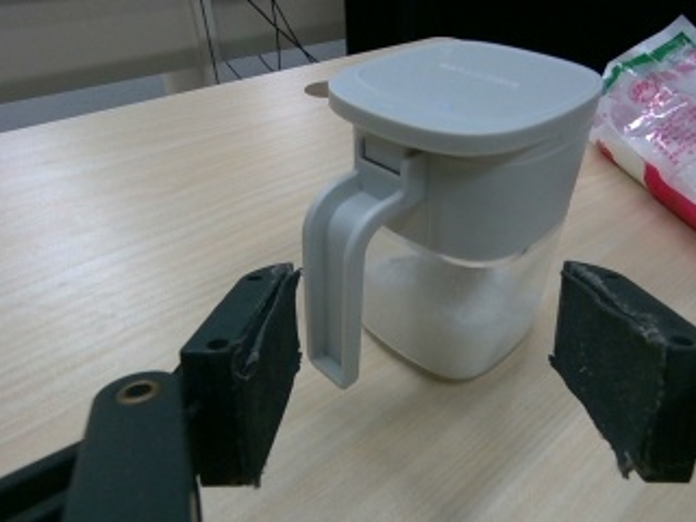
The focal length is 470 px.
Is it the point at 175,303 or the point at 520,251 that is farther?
the point at 175,303

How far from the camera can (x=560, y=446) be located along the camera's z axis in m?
0.166

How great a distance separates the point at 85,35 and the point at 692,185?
1.603 metres

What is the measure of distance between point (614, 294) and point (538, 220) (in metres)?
0.073

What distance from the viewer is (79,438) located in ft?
0.606

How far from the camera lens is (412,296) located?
0.582 feet

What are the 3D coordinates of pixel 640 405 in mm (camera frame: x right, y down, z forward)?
(45, 22, 69)

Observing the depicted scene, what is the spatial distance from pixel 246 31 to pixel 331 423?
165.8 centimetres

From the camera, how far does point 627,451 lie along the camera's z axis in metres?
0.072

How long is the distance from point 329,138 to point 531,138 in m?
0.279

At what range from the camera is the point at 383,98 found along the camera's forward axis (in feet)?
0.455

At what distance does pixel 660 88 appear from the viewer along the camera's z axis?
11.99 inches

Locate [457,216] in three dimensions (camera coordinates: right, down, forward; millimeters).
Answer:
(34, -14, 143)

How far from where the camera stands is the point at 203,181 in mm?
336

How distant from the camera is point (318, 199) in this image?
0.144 m

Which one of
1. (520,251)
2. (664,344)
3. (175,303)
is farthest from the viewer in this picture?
(175,303)

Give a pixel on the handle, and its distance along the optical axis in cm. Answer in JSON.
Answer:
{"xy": [333, 279], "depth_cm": 14.8}

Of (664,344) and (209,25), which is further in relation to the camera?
(209,25)
